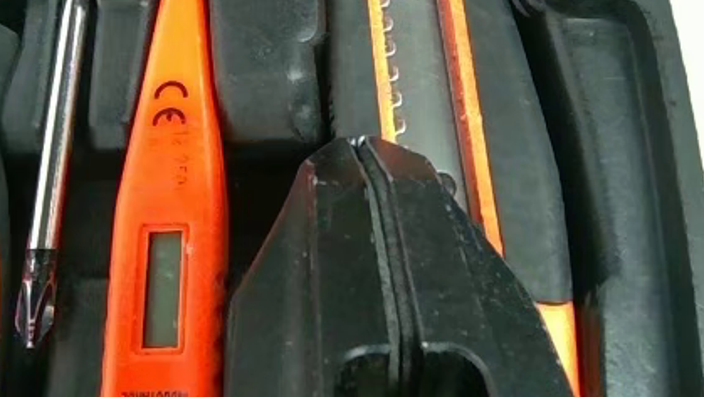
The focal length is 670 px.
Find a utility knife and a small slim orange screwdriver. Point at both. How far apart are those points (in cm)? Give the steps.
Utility knife: pixel (414, 7), depth ≈ 11.3 cm
Small slim orange screwdriver: pixel (155, 276), depth ≈ 9.5 cm
Difference in the image plane ≈ 5.8 cm
Depth difference = 11.3 − 9.5 = 1.8 cm
Total distance = √(difference in the image plane² + depth difference²) = √(5.8² + 1.8²) = 6.1 cm
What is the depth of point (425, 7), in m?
0.113
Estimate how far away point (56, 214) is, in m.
0.103
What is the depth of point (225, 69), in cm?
10.6
